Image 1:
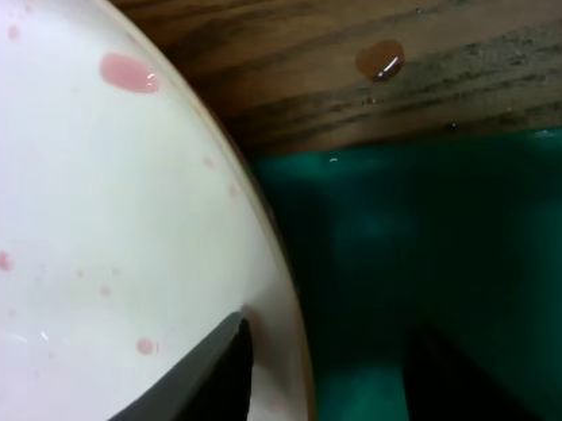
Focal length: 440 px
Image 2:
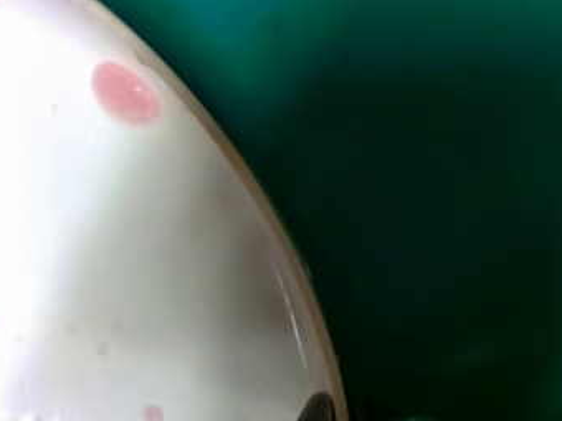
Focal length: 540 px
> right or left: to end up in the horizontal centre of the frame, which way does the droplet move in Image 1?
Left.
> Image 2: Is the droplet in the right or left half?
Left.
